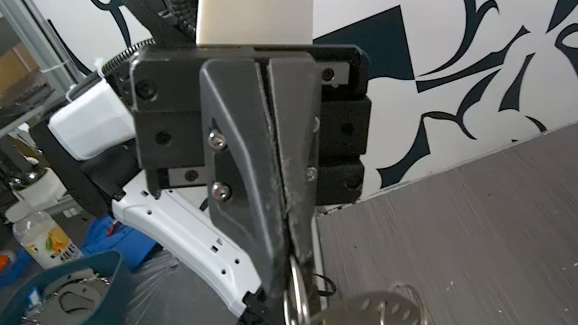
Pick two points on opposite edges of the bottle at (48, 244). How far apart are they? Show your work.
Real span ~ 11.3 cm
Edges: (23, 218), (65, 262)
Span in pixels = sqrt((65 - 23)**2 + (262 - 218)**2) = 61 px
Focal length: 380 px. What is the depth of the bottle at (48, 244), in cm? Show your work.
Depth = focal length * real span / span in pixels = 380 * 11.3 / 61 = 70.4 cm
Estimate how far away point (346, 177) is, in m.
0.179
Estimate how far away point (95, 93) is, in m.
0.388
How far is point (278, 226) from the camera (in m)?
0.102
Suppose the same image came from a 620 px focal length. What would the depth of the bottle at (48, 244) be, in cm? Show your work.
Depth = focal length * real span / span in pixels = 620 * 11.3 / 61 = 114.9 cm
